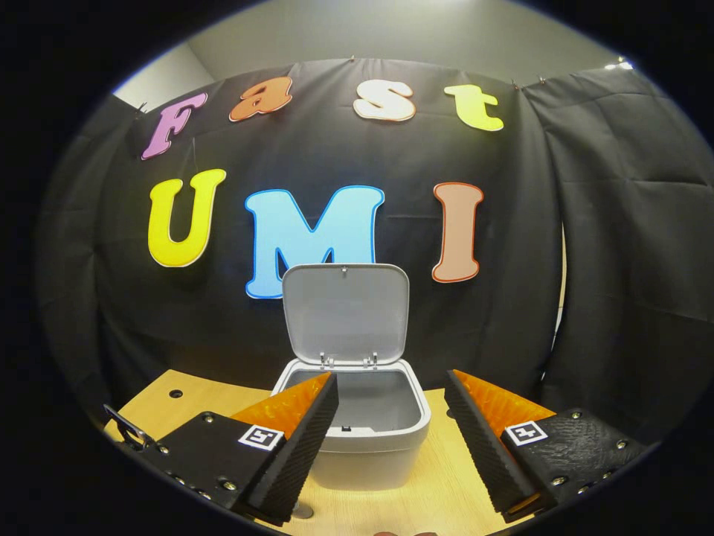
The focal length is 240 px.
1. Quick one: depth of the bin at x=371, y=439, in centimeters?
20.3cm
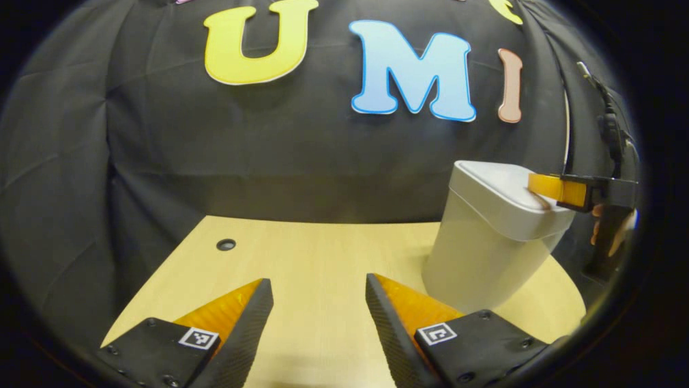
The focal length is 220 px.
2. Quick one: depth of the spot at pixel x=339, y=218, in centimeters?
68.7cm
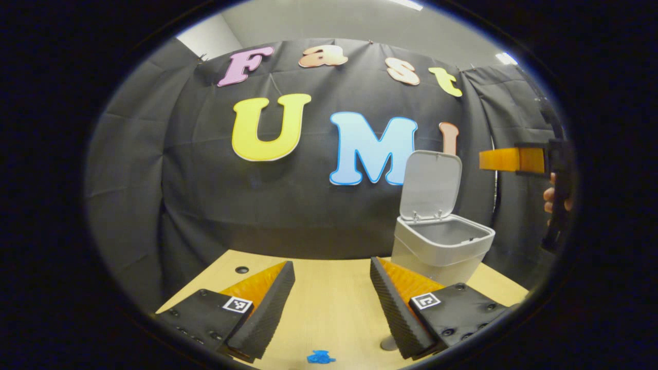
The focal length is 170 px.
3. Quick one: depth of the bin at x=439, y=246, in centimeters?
23.3cm
